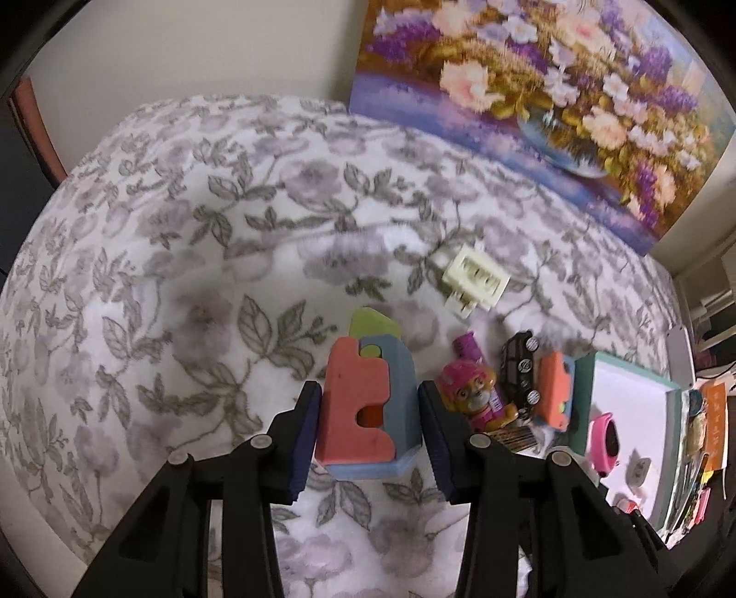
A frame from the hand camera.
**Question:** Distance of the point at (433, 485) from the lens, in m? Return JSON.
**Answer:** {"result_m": 0.18}

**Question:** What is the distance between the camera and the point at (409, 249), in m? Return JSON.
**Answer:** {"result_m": 0.25}

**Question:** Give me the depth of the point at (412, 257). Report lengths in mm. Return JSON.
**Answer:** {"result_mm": 248}

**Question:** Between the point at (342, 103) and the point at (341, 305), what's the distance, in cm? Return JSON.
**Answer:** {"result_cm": 34}

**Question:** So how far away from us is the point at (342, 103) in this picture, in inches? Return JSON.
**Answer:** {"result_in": 13}

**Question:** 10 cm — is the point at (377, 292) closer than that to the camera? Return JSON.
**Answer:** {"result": false}

